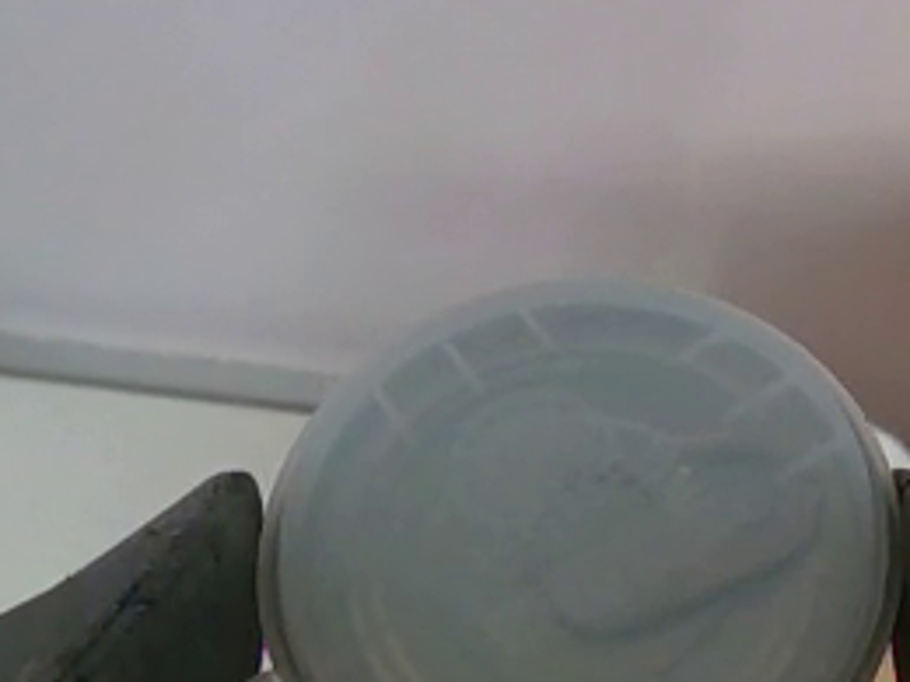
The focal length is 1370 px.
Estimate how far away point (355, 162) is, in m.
0.600
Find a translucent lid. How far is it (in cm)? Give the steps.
Pixel: (579, 589)
Endpoints: (264, 563), (890, 563)
Span in pixels = 890 − 264 = 626 px
Actual span ≈ 6.1 cm
Depth = focal length × actual span / span in pixels = 1370 × 6.1 / 626 = 13.3 cm
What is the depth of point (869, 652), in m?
0.130
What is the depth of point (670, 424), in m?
0.139
